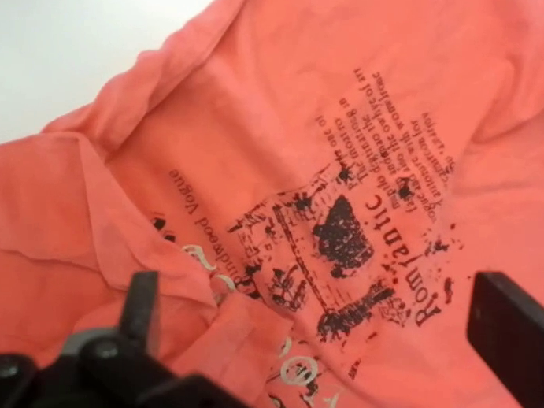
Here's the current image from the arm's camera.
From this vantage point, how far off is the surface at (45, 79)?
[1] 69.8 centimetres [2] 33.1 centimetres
2
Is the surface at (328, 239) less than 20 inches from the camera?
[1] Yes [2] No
1
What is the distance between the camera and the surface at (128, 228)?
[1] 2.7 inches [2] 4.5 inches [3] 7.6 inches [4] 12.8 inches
4
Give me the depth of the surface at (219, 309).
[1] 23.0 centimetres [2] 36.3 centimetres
2
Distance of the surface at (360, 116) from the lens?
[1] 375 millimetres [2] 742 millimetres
1
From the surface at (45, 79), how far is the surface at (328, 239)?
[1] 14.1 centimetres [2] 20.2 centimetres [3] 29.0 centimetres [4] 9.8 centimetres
2
